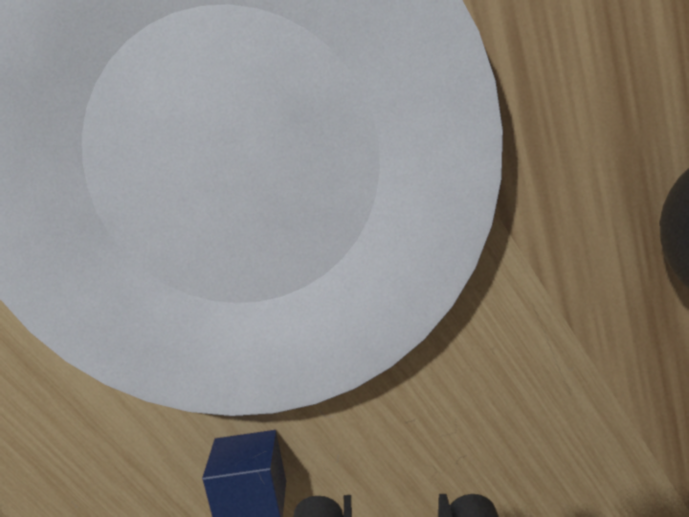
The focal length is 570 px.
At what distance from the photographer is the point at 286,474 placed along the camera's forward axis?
0.27 metres

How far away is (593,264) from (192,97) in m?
0.18

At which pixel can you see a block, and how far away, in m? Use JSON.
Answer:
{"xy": [245, 476], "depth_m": 0.238}

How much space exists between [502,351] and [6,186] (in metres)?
0.22

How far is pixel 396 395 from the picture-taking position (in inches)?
10.31

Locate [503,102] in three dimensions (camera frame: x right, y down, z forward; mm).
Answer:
(64, -62, 226)

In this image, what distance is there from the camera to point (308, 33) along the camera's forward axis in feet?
0.69

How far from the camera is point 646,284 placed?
25.1cm

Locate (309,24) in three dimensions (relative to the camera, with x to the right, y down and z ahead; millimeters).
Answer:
(-13, -87, 210)

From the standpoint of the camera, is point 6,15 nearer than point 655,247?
Yes

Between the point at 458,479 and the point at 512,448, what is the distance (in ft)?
0.10

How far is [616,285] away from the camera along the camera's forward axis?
25.0 cm

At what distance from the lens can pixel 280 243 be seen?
23.5 cm

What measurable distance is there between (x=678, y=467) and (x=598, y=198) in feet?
0.48

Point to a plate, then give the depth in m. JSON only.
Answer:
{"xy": [241, 189], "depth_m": 0.228}

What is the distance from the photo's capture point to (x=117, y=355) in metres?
0.23

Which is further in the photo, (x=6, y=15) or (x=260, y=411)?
(x=260, y=411)

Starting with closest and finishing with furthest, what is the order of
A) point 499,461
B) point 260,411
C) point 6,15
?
point 6,15, point 260,411, point 499,461

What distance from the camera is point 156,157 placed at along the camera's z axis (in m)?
0.22
